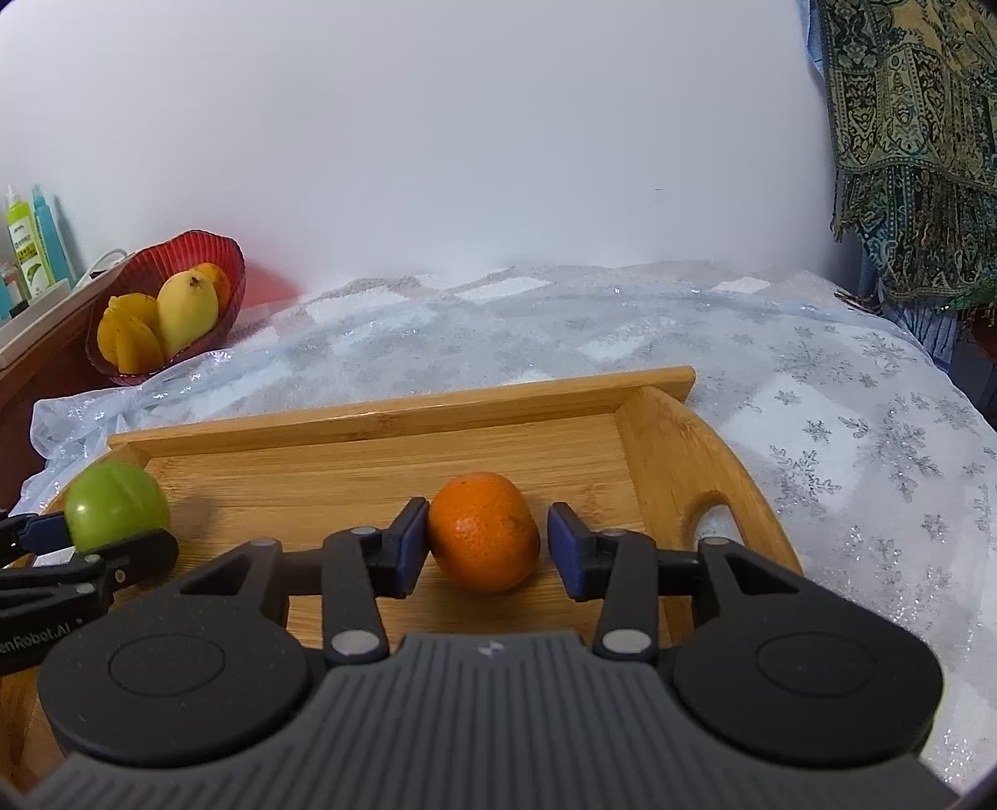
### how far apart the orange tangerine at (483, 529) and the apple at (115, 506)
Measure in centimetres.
16.2 cm

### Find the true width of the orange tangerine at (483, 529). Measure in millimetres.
34 mm

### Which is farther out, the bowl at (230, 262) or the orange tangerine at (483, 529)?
the bowl

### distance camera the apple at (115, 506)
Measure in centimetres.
14.7 cm

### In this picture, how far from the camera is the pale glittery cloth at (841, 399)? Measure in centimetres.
21.8 cm

